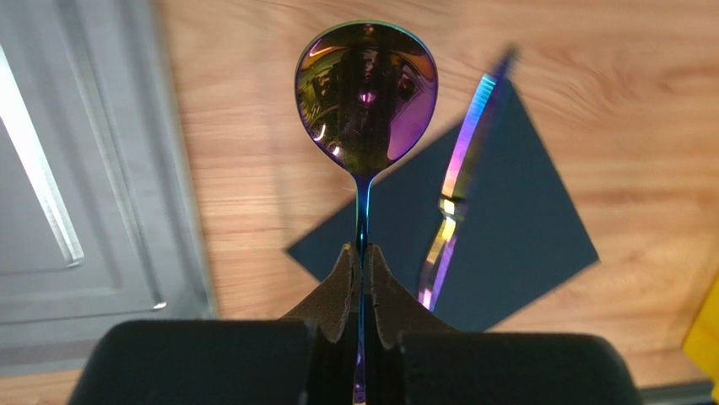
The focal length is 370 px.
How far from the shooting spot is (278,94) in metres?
0.220

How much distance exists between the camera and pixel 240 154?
23.4cm

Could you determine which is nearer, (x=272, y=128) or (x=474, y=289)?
(x=272, y=128)

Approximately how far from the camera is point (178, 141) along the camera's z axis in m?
0.222

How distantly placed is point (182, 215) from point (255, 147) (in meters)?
0.070

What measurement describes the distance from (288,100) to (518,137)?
162 mm

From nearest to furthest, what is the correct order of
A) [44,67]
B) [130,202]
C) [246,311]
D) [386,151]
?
[386,151] → [44,67] → [130,202] → [246,311]

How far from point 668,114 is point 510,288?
0.597 ft

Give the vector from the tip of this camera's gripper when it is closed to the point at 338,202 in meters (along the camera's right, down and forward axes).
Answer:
(-0.018, -0.021, 0.112)

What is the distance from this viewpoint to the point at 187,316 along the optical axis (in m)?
0.282

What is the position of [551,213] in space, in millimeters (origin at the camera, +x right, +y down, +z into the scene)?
(152, 6, 297)

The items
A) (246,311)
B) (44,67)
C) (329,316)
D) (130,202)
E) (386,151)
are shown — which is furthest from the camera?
(246,311)

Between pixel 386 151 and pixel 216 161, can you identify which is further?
pixel 216 161

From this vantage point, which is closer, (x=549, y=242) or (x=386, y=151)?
(x=386, y=151)

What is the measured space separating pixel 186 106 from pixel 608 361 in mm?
235

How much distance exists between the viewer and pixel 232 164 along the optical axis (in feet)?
0.776

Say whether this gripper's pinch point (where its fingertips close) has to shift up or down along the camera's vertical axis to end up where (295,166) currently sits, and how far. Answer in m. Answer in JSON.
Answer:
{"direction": "up", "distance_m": 0.045}

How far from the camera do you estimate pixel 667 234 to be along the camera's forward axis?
1.078ft

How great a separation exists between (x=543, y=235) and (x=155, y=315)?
320mm

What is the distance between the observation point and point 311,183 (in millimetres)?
251

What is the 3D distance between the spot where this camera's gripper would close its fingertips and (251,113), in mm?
126

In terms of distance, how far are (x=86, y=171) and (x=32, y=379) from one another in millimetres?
201

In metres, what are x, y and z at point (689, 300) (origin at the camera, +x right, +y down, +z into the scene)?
(0.342, 0.100, 0.380)

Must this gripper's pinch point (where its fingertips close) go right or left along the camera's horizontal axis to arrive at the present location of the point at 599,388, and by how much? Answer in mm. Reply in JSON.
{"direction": "right", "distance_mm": 21}

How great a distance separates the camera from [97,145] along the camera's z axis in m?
0.217

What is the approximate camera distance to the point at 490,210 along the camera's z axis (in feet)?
0.937

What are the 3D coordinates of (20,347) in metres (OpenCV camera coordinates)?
(-0.261, 0.107, 0.274)
